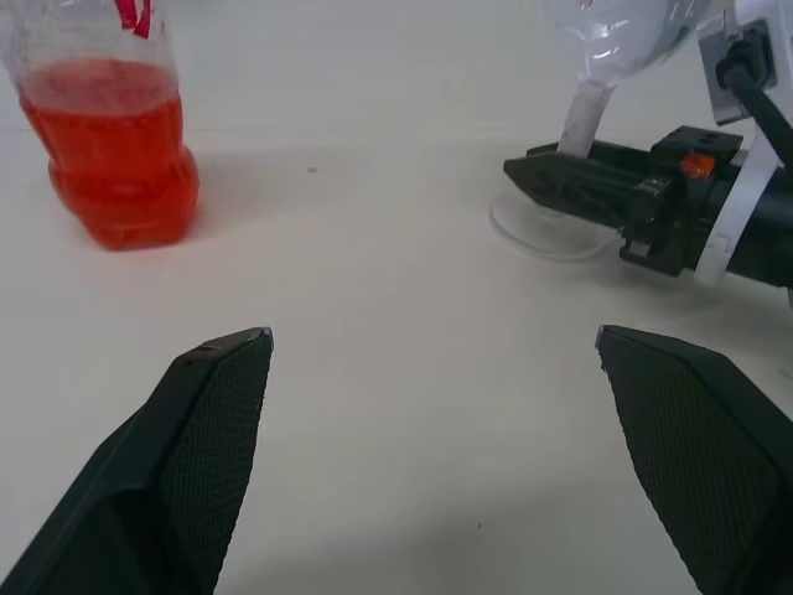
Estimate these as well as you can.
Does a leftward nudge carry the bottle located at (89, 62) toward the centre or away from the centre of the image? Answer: Away from the centre
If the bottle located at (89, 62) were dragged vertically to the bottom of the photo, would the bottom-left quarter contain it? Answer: Yes
